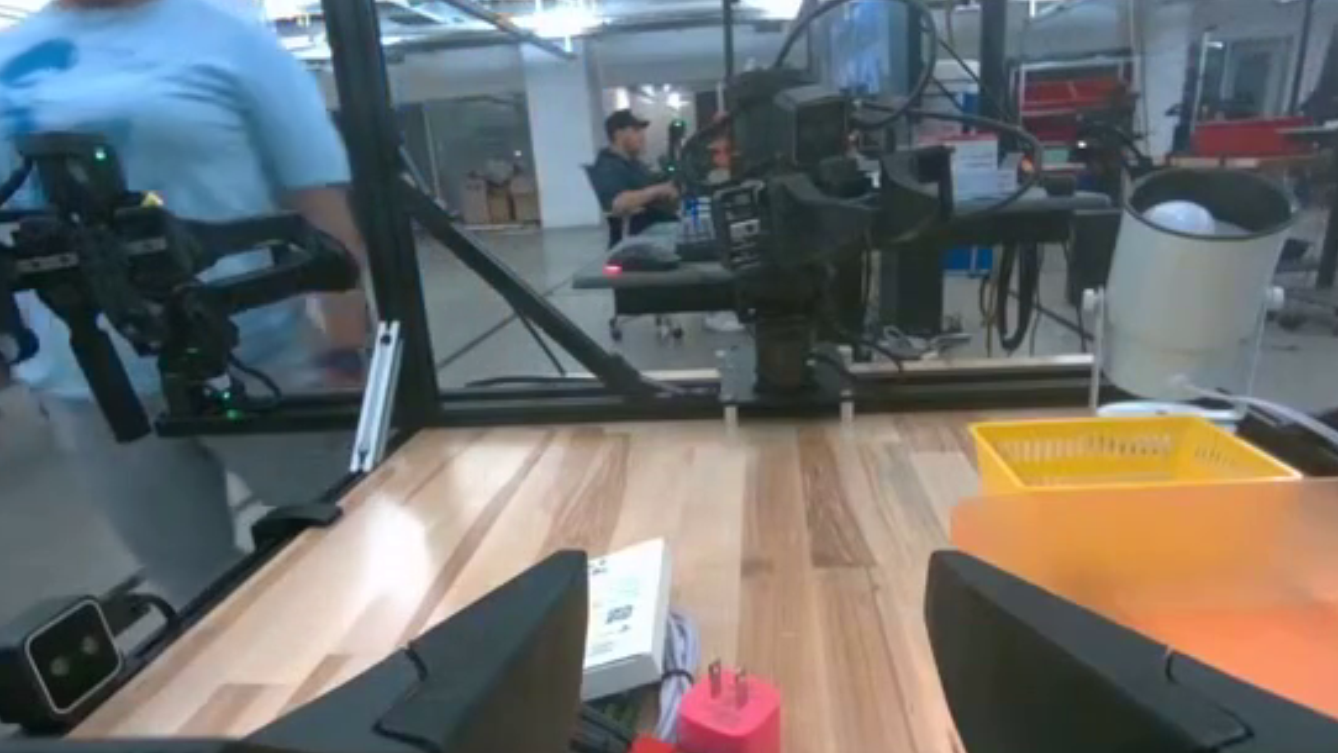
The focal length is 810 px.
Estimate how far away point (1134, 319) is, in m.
0.610
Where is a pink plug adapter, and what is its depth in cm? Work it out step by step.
Location: (727, 732)
Opposite edges: (682, 699), (778, 739)
Span in pixels = √((778 - 682)² + (739 - 699)²) = 104 px
True span ≈ 4.0 cm
Depth = focal length × true span / span in pixels = 810 × 4.0 / 104 = 31.2 cm
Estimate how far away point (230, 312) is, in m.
0.813
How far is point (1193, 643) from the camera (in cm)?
39.3
